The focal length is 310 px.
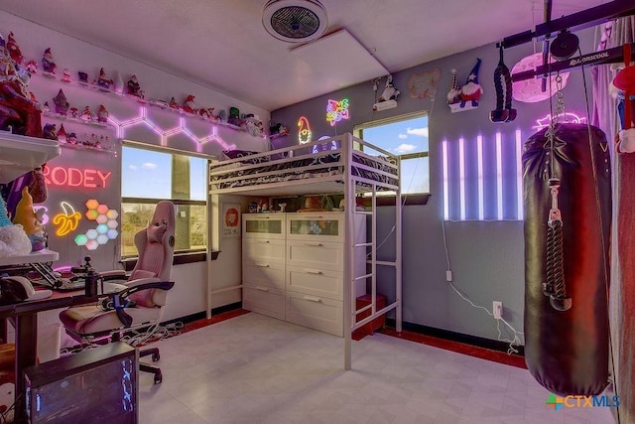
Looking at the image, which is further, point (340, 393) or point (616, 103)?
point (340, 393)

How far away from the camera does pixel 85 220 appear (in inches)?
107

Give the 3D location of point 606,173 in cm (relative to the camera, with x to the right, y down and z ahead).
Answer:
(110, -15, 119)

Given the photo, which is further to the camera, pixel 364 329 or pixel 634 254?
pixel 364 329

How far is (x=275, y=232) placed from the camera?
143 inches

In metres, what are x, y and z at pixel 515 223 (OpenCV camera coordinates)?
(1.67, 0.10, 2.64)

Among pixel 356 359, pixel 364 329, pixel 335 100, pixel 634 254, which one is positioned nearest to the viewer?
pixel 634 254

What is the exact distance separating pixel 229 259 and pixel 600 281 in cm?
354

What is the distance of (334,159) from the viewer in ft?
8.56

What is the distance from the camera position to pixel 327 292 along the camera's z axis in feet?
10.4

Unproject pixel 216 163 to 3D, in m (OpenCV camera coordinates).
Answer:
(-1.16, -0.56, 3.60)

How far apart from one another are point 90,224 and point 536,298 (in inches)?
128

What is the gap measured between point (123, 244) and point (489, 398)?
3318 millimetres

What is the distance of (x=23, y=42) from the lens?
241cm

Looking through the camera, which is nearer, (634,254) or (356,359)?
(634,254)

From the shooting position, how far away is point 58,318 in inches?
102

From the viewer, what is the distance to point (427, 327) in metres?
3.11

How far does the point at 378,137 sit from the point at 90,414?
3.28 metres

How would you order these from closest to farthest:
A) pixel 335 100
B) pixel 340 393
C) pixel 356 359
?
pixel 340 393
pixel 356 359
pixel 335 100

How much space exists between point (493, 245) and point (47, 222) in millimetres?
3733

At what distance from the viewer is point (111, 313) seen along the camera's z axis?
1.98 m

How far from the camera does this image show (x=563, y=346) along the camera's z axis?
3.77ft

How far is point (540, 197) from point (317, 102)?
3200mm
